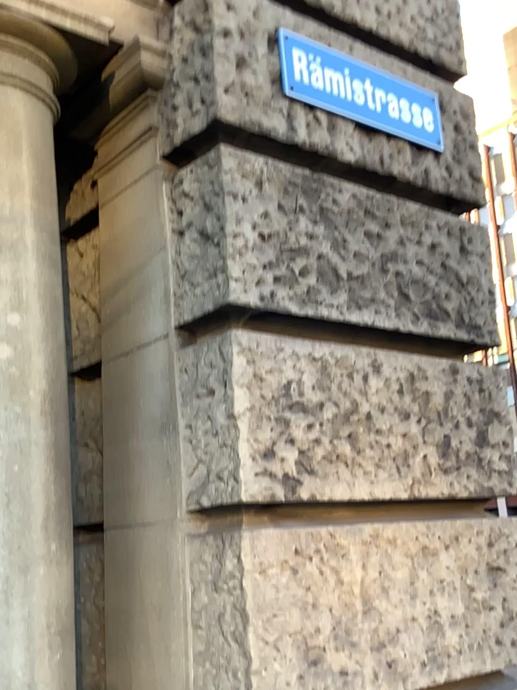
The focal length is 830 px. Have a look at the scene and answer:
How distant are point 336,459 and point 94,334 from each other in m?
0.88

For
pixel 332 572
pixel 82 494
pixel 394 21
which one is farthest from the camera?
pixel 394 21

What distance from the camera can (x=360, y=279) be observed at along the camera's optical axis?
7.97ft

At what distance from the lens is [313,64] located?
249 cm

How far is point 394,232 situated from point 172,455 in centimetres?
100

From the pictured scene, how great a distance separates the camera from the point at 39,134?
220 centimetres

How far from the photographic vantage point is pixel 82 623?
2.48 m

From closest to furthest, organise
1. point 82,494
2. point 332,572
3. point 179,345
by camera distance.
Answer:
point 332,572, point 179,345, point 82,494

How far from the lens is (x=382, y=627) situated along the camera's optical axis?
2.19m

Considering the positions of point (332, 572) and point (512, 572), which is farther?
point (512, 572)

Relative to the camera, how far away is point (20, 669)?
182 centimetres

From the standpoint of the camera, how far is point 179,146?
2.36m

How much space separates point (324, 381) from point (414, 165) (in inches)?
34.5

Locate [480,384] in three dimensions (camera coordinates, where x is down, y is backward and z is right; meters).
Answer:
(0.13, -2.68, 0.72)

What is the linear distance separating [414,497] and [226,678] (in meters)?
0.78

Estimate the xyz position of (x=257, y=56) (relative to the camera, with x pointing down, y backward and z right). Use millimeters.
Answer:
(-817, -2370, 0)

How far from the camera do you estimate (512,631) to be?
2526 millimetres

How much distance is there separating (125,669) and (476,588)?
3.46ft

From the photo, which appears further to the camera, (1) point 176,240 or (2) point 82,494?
(2) point 82,494

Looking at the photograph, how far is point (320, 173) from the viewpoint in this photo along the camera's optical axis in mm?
2446

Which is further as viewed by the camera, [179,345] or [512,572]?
[512,572]

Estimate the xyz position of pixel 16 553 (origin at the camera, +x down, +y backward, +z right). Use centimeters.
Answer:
(47, -188, -55)

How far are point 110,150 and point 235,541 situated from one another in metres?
1.32
